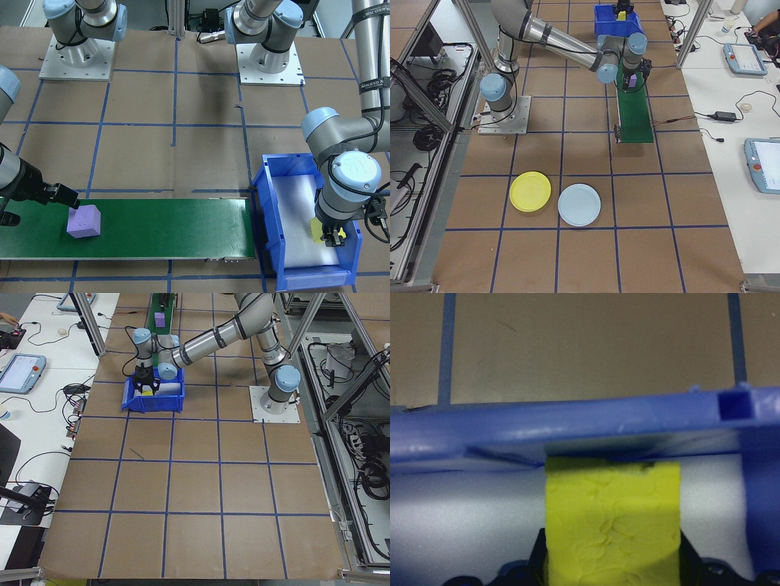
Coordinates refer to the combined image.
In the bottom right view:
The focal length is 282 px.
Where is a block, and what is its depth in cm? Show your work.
Position in the image: (612, 522)
Endpoints: (546, 521), (679, 521)
Apparent size = 679 - 546 = 133 px
Physical size ≈ 5.9 cm
Distance = focal length * physical size / apparent size = 282 * 5.9 / 133 = 12.5 cm
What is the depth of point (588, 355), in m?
0.23
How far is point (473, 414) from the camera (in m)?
0.09
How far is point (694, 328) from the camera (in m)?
0.23
